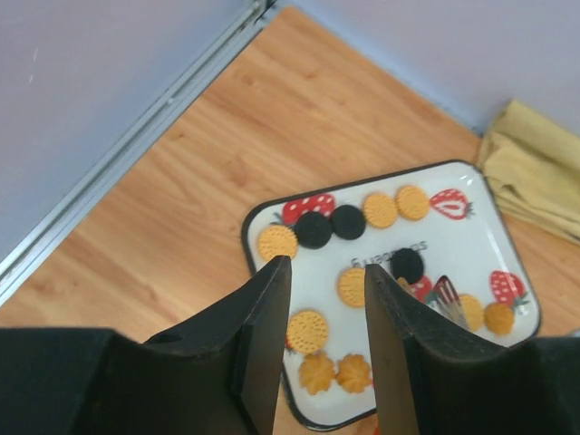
how far is the white strawberry-print tray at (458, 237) off the gripper centerline, left or right? Use a full sentence.
=> Laterally, the white strawberry-print tray lies away from the gripper tips by 0.175 metres to the right.
How far is the white strawberry-print tray beyond where the jaws currently end, along the gripper axis? Use a full sentence.
=> Along where the gripper points, the separation between its tips and the white strawberry-print tray is 0.249 metres.
